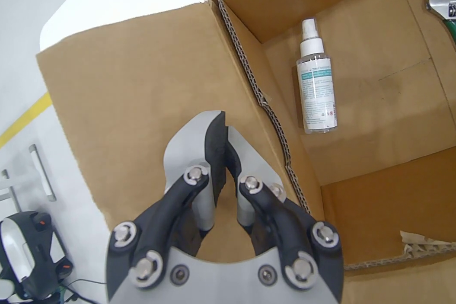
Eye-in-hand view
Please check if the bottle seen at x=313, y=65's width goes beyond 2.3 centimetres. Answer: yes
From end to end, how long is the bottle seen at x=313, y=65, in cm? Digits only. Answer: 13.9
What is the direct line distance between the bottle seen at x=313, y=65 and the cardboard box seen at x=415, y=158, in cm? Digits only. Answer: 17.5
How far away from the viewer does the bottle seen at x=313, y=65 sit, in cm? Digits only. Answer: 24.2
